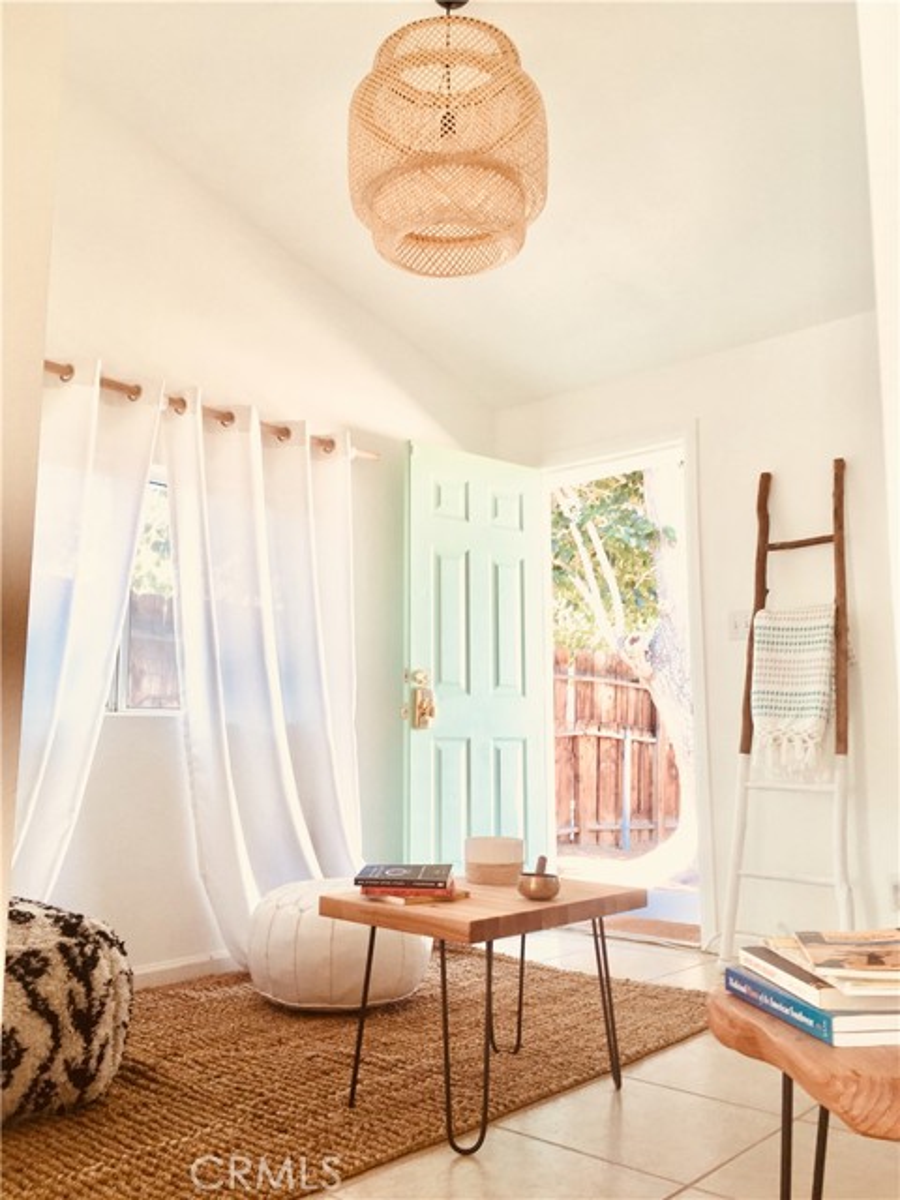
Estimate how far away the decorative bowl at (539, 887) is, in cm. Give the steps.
Edges: (517, 887), (560, 887)
Physical size ≈ 9.8 cm
Size in the image = 560 - 517 = 43 px
Focal length ≈ 1010 px
Distance from the camera = focal length · physical size / size in the image = 1010 · 9.8 / 43 = 230.2 cm
